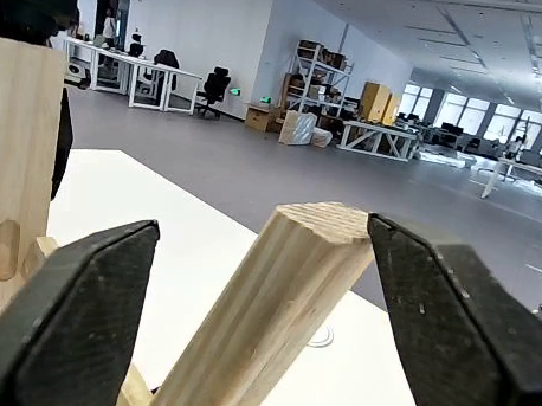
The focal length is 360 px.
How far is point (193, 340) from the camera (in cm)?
12.4
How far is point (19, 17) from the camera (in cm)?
19.4
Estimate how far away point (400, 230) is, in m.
0.086
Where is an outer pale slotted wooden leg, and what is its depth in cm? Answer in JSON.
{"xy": [309, 253], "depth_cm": 9.5}
